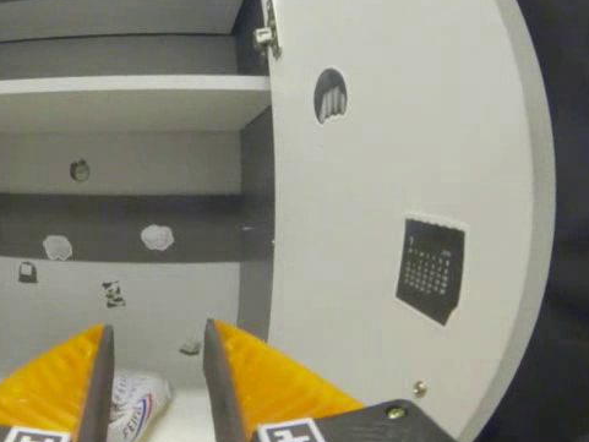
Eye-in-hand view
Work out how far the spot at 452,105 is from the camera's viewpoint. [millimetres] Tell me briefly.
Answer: The camera is separated from the spot at 452,105 by 133 millimetres.
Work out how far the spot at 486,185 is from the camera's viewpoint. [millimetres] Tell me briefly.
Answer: The camera is separated from the spot at 486,185 by 121 millimetres.
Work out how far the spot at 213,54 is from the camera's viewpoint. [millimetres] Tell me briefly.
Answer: The camera is separated from the spot at 213,54 by 564 millimetres.
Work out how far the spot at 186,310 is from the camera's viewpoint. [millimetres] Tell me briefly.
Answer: The camera is separated from the spot at 186,310 by 599 millimetres.
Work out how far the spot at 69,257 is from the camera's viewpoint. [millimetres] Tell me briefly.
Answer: The camera is separated from the spot at 69,257 by 531 millimetres.
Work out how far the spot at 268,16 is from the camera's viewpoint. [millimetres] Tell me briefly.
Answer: The camera is separated from the spot at 268,16 by 318 millimetres.
